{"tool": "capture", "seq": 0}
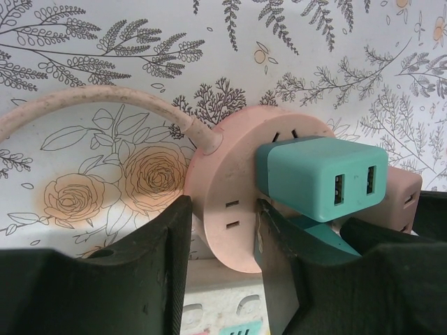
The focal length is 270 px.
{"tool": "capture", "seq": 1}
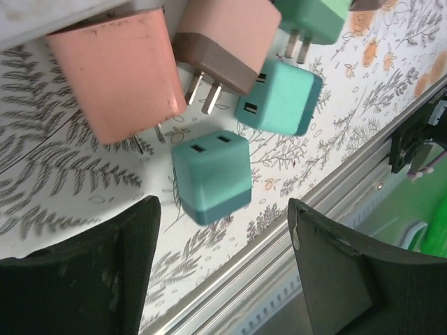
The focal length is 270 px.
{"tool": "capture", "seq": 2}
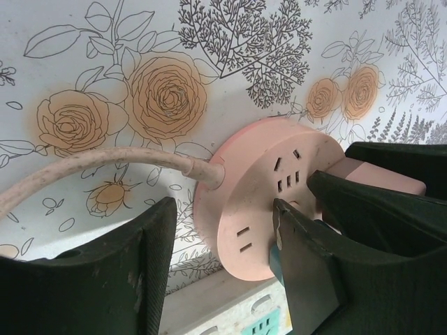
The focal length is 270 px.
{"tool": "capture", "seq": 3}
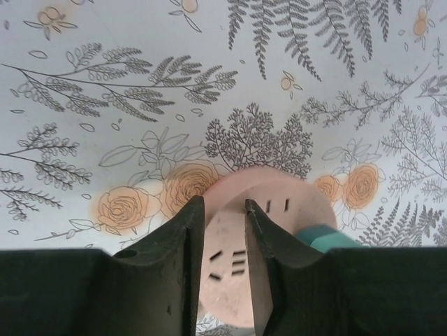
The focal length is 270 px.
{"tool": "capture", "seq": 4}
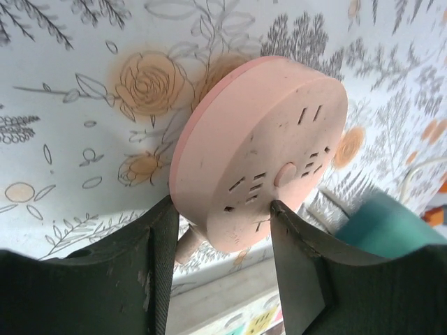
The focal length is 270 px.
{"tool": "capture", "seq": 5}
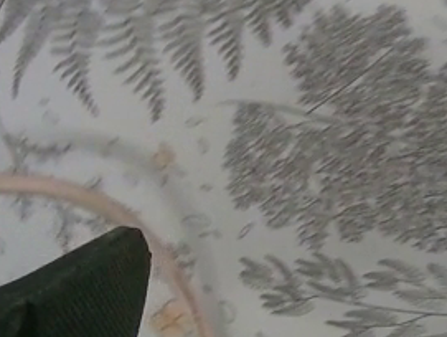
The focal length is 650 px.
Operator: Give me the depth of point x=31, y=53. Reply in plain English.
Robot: 32.4 cm, roughly.
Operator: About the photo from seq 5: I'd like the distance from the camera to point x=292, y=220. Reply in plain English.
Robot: Depth: 25.6 cm.
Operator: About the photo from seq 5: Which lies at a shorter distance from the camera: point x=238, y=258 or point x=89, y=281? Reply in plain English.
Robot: Point x=89, y=281 is nearer the lens.
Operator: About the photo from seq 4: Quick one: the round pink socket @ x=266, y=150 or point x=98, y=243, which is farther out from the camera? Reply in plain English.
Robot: The round pink socket @ x=266, y=150 is the farther one.
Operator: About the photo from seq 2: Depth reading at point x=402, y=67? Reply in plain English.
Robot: 21.4 cm.
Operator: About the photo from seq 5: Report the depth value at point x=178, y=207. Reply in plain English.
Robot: Estimated at 27.4 cm.
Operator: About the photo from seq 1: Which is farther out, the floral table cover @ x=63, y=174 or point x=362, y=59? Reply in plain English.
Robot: Point x=362, y=59 sits farther back.
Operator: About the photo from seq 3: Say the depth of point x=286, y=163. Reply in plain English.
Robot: Point x=286, y=163 sits about 19.1 cm away.
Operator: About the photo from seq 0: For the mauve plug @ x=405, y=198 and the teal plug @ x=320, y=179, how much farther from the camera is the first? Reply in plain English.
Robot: Approximately 2.8 cm.
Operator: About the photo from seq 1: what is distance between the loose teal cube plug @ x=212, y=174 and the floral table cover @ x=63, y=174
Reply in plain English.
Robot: Straight line: 7.3 cm.
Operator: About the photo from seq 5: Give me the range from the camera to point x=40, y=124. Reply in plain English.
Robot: About 30.9 cm from the camera.
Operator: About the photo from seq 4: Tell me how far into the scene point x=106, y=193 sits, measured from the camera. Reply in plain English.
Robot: Around 12.6 cm.
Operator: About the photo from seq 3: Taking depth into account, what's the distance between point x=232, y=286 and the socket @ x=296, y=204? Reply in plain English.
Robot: Roughly 6.2 cm.
